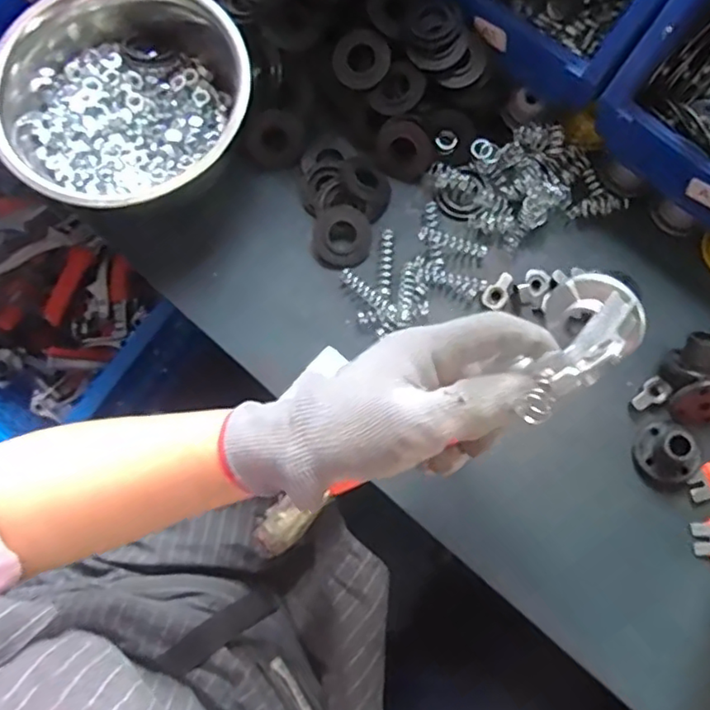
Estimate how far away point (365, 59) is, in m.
0.454
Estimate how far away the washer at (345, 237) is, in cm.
45.8
